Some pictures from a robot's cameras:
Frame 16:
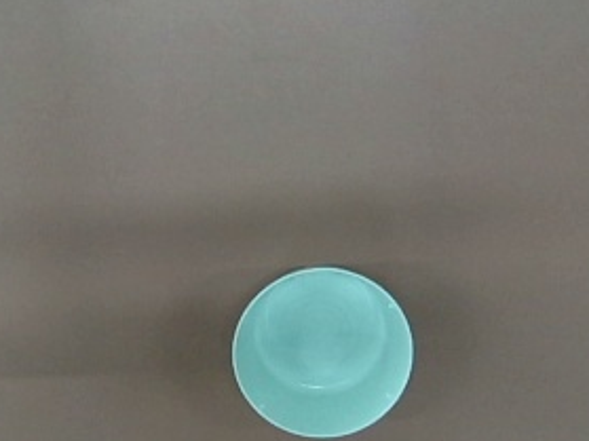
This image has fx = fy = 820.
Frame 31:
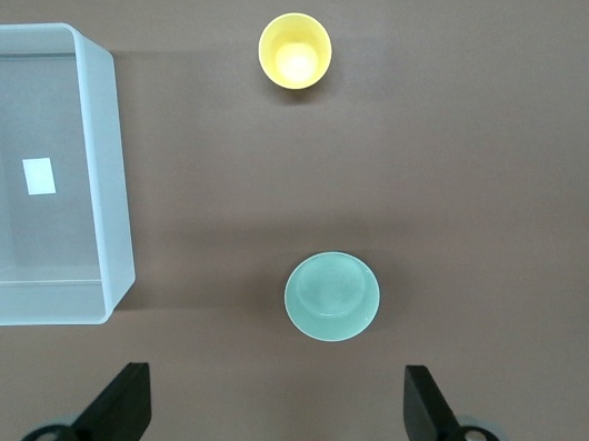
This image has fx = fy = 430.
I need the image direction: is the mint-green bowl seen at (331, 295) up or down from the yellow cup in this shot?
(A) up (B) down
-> (B)
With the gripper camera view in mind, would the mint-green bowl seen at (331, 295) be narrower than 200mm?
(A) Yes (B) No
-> (A)
